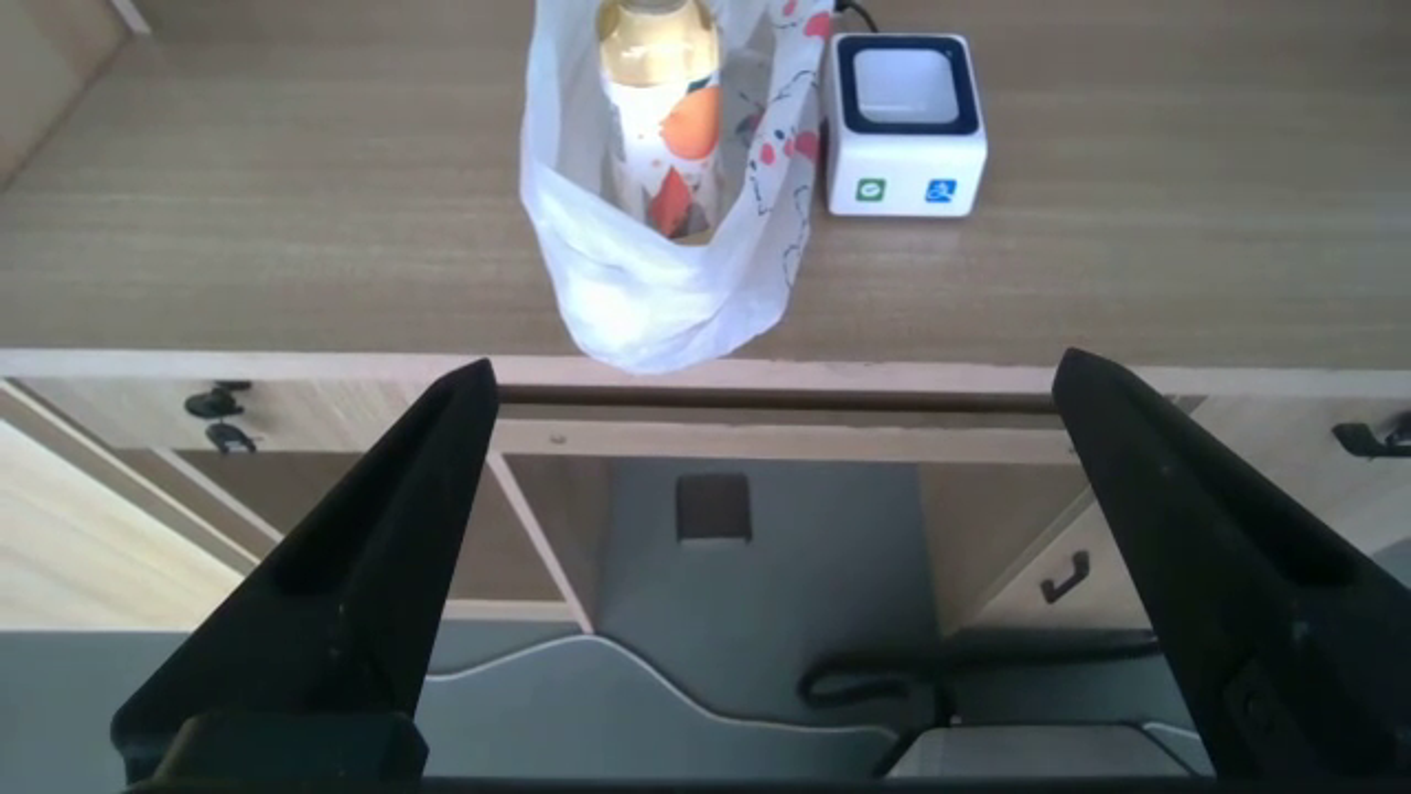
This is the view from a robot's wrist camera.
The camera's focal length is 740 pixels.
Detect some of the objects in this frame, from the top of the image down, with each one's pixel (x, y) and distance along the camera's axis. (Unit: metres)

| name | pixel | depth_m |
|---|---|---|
| bottle with gold cap | [662, 80] | 0.362 |
| white plastic bag | [631, 296] | 0.345 |

